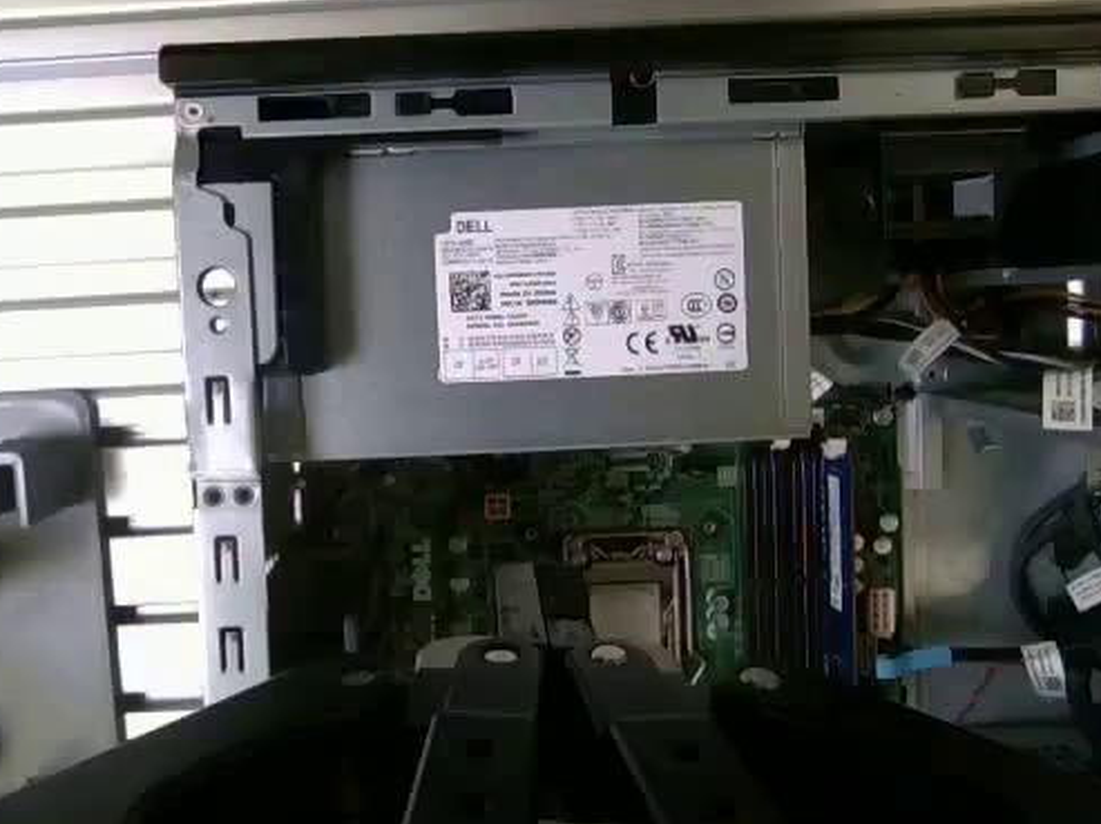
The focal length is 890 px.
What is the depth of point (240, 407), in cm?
20.8
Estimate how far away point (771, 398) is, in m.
0.223
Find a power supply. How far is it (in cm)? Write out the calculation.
Pixel: (579, 289)
Opposite edges: (324, 303), (804, 280)
Apparent span = √((804 − 324)² + (303 − 280)²) = 481 px
Physical span ≈ 12.1 cm
Distance = focal length × physical span / apparent span = 890 × 12.1 / 481 = 22.4 cm
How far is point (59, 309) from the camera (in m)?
0.377
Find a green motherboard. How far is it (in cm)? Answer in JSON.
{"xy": [467, 534], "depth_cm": 36.5}
